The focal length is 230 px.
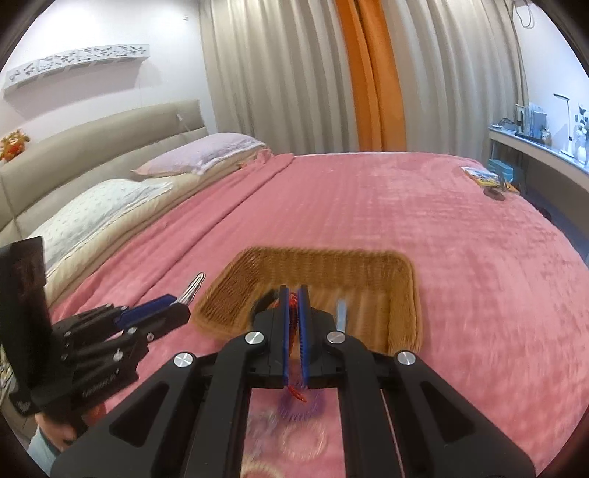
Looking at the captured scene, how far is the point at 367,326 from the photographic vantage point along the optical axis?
0.279m

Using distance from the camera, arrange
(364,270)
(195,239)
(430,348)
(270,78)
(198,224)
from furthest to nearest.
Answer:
(270,78)
(198,224)
(195,239)
(364,270)
(430,348)

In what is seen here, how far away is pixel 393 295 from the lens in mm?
305

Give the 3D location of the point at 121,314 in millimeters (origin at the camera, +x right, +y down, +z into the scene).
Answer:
(-139, 62, 137)

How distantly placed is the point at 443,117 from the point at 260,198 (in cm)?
174.2

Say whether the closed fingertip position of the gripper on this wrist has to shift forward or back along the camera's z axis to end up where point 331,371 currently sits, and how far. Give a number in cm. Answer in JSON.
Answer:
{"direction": "back", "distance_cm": 6.2}

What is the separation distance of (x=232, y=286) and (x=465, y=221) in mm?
562

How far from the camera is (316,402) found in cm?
20.7

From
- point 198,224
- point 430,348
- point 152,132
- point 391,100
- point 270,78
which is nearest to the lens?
point 430,348

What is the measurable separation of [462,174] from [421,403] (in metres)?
1.043

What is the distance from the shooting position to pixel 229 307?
1.101 feet

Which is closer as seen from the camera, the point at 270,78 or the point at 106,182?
the point at 106,182

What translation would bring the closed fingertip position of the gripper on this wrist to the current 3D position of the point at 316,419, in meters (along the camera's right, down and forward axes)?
(0.024, 0.160, 0.060)

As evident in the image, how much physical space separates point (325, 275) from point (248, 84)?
6.970 feet

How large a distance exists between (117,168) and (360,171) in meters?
1.268

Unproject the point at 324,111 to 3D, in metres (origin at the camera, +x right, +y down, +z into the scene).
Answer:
(0.269, -1.092, 1.714)

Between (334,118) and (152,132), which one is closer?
(152,132)

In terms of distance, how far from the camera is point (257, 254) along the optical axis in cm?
40.2

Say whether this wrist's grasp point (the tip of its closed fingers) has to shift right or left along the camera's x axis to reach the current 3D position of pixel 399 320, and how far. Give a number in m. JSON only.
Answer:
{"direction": "right", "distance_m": 0.132}

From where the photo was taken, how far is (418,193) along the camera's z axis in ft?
2.116

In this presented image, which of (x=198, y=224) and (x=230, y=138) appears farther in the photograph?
(x=230, y=138)

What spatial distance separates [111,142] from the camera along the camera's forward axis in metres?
0.892

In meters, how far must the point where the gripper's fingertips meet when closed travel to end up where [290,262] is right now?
0.254

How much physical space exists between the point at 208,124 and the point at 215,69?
2.036ft

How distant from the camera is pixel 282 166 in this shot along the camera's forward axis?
1155 millimetres

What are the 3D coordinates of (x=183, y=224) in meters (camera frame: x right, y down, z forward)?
(-0.359, -0.048, 0.681)

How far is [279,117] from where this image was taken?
185.9 cm
